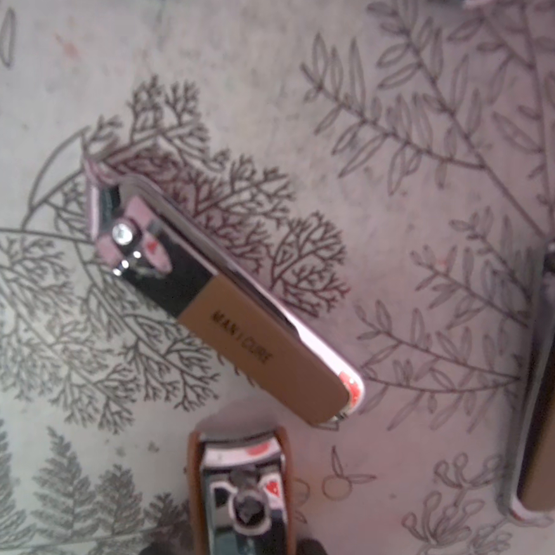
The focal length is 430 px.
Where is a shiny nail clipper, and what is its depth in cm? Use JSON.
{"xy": [154, 247], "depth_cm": 6.3}
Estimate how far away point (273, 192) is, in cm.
7.2
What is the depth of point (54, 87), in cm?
6.6
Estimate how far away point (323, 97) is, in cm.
6.7
